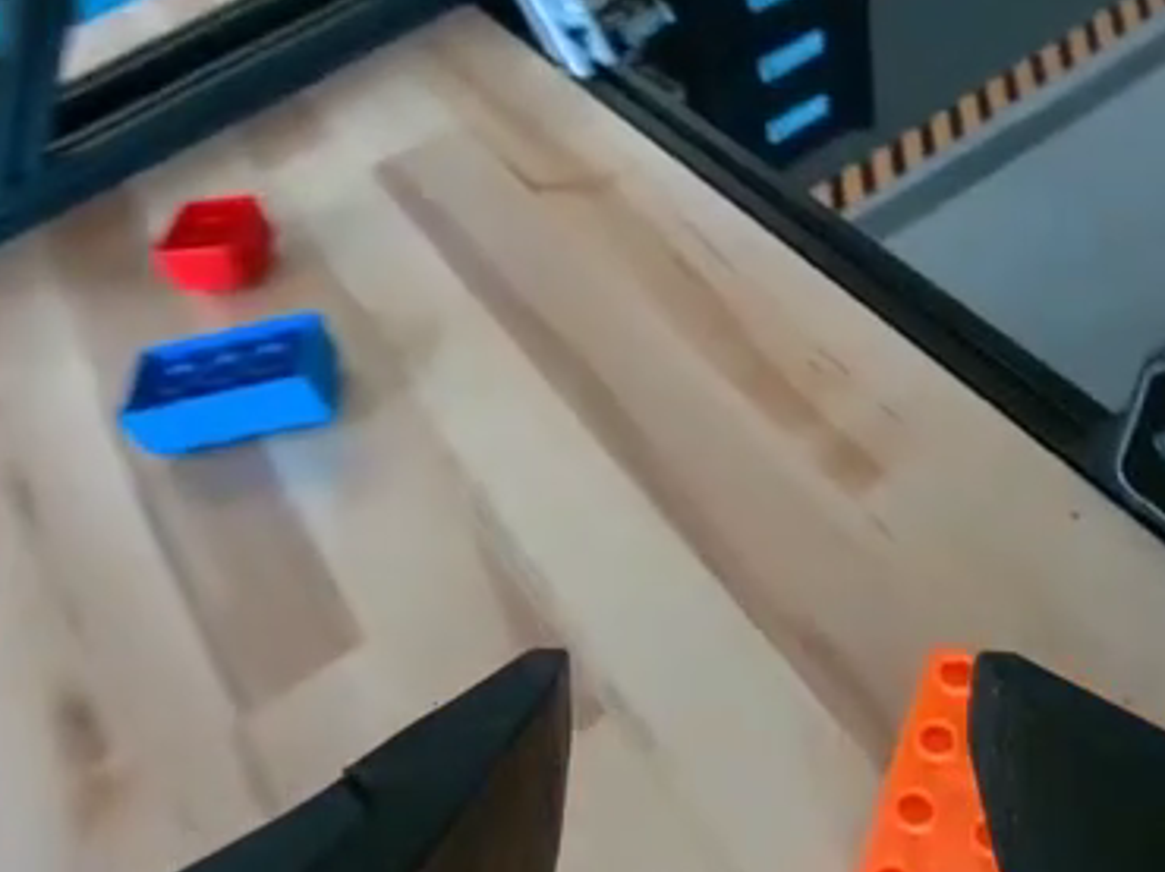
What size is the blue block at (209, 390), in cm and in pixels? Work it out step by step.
Physical size ≈ 7.1 cm
Endpoints: (121, 409), (333, 364)
Apparent size = √((333 - 121)² + (409 - 364)²) = 217 px
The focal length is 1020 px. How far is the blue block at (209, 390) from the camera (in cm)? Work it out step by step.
Depth = focal length · physical size / apparent size = 1020 · 7.1 / 217 = 33.4 cm
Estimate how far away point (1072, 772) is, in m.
0.086
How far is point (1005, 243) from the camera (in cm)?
147.6
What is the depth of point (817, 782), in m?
0.241
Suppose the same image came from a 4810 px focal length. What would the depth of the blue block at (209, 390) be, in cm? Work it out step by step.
Depth = focal length · physical size / apparent size = 4810 · 7.1 / 217 = 157.4 cm
